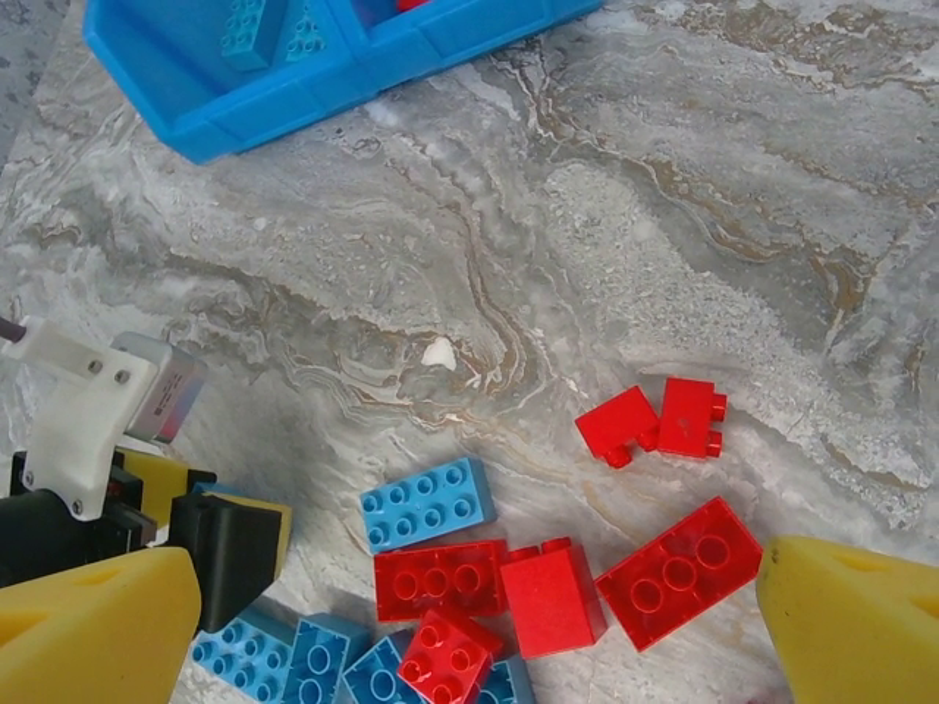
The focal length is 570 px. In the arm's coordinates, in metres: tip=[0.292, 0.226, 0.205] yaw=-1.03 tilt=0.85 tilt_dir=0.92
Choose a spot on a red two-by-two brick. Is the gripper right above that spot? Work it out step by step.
Red two-by-two brick: pixel (451, 575)
Going straight down, the gripper lands at: (632, 553)
Offset right in the image ≈ -0.085 m
Offset up in the image ≈ -0.009 m
Image right, in the arm's axes = (cos(yaw), sin(yaw)) = (cos(-1.03), sin(-1.03)) = (0.515, -0.857)
Image up, in the arm's axes = (-sin(yaw), cos(yaw)) = (0.857, 0.515)
Move = offset right × image right + offset up × image up = -0.085 × (0.515, -0.857) + (-0.009) × (0.857, 0.515) = (-0.051, 0.068) m
Goal = tip + move = (0.292, 0.226) + (-0.051, 0.068) = (0.241, 0.294) m
Length of the move = √((-0.051)² + 0.068²) = 0.085 m
Lined up (within 0.02 m)? 0.085 ≥ 0.02, so no
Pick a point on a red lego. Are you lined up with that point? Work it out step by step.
Red lego: pixel (702, 558)
Going straight down, the gripper lands at: (632, 553)
Offset right in the image ≈ 0.027 m
Offset up in the image ≈ -0.002 m
Image right, in the arm's axes = (cos(yaw), sin(yaw)) = (cos(-1.03), sin(-1.03)) = (0.515, -0.857)
Image up, in the arm's axes = (-sin(yaw), cos(yaw)) = (0.857, 0.515)
Move = offset right × image right + offset up × image up = 0.027 × (0.515, -0.857) + (-0.002) × (0.857, 0.515) = (0.012, -0.024) m
Goal = tip + move = (0.292, 0.226) + (0.012, -0.024) = (0.304, 0.202) m
Length of the move = √(0.012² + (-0.024)²) = 0.027 m
Lined up (within 0.02 m)? 0.027 ≥ 0.02, so no
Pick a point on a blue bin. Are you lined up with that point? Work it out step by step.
Blue bin: pixel (346, 57)
Going straight down, the gripper lands at: (632, 553)
Offset right in the image ≈ -0.126 m
Offset up in the image ≈ 0.274 m
Image right, in the arm's axes = (cos(yaw), sin(yaw)) = (cos(-1.03), sin(-1.03)) = (0.515, -0.857)
Image up, in the arm's axes = (-sin(yaw), cos(yaw)) = (0.857, 0.515)
Move = offset right × image right + offset up × image up = -0.126 × (0.515, -0.857) + 0.274 × (0.857, 0.515) = (0.170, 0.249) m
Goal = tip + move = (0.292, 0.226) + (0.170, 0.249) = (0.462, 0.475) m
Length of the move = √(0.170² + 0.249²) = 0.301 m
Lined up (within 0.02 m)? 0.301 ≥ 0.02, so no
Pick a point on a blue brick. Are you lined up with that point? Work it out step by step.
Blue brick: pixel (437, 502)
Going straight down, the gripper lands at: (632, 553)
Offset right in the image ≈ -0.091 m
Offset up in the image ≈ 0.025 m
Image right, in the arm's axes = (cos(yaw), sin(yaw)) = (cos(-1.03), sin(-1.03)) = (0.515, -0.857)
Image up, in the arm's axes = (-sin(yaw), cos(yaw)) = (0.857, 0.515)
Move = offset right × image right + offset up × image up = -0.091 × (0.515, -0.857) + 0.025 × (0.857, 0.515) = (-0.025, 0.091) m
Goal = tip + move = (0.292, 0.226) + (-0.025, 0.091) = (0.267, 0.317) m
Length of the move = √((-0.025)² + 0.091²) = 0.094 m
Lined up (within 0.02 m)? 0.094 ≥ 0.02, so no
